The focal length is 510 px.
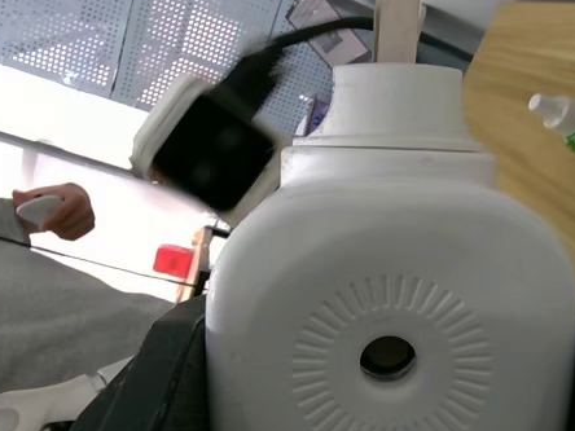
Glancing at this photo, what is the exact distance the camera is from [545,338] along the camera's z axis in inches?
2.73

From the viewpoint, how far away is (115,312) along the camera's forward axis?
0.84 meters

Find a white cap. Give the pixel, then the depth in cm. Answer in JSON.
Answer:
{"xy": [556, 111], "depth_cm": 37.8}

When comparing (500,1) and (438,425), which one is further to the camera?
(500,1)

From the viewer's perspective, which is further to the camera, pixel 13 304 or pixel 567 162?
pixel 13 304

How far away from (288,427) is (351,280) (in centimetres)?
2.5

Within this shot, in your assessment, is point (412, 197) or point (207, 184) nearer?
point (412, 197)

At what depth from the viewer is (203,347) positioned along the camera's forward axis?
80mm

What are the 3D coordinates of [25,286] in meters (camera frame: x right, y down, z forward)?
(-0.410, 0.114, 0.821)

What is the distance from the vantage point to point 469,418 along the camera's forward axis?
72 millimetres

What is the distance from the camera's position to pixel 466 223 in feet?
0.23

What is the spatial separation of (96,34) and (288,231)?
4.989 feet

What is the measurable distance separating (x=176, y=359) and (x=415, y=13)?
0.07m

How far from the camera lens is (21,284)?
32.44 inches

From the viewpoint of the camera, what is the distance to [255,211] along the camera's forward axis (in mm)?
76

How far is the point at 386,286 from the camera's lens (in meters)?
0.07

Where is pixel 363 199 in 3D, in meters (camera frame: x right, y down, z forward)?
(0.011, -0.002, 0.071)

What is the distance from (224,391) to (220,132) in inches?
5.53
